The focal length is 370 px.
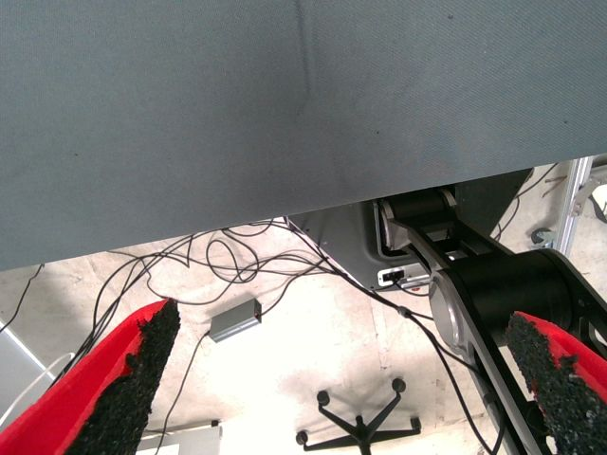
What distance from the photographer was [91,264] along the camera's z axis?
4.218 feet

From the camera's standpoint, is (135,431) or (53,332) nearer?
(135,431)

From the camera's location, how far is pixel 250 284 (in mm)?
1406

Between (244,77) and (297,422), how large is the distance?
6.787 ft

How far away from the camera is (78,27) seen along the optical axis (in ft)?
0.527

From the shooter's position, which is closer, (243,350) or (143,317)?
(143,317)

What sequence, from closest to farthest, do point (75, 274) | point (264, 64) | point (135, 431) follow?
point (135, 431)
point (264, 64)
point (75, 274)

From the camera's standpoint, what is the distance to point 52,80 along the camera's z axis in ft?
0.562

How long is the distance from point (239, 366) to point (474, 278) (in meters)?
1.369

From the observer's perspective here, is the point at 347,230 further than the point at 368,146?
Yes

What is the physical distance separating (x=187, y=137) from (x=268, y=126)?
4.3cm

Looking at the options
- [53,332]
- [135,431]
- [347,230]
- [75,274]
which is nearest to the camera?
[135,431]

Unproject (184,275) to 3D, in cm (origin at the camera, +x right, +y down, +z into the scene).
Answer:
(-46.2, 16.2, 135.6)

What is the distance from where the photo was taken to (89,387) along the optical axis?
0.214 feet

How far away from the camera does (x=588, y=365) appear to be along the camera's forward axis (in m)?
0.073

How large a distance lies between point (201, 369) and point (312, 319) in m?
0.566

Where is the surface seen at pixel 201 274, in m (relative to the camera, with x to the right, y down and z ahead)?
(-0.400, 0.159, 1.360)

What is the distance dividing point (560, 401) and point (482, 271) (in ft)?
1.566

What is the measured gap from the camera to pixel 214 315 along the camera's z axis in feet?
4.851

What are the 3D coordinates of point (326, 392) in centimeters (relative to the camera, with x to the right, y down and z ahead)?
(8.2, 79.4, 180.5)

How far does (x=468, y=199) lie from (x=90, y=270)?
1251 mm

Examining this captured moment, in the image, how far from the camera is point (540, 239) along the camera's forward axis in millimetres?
1355

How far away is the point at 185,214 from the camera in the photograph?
8.55 inches
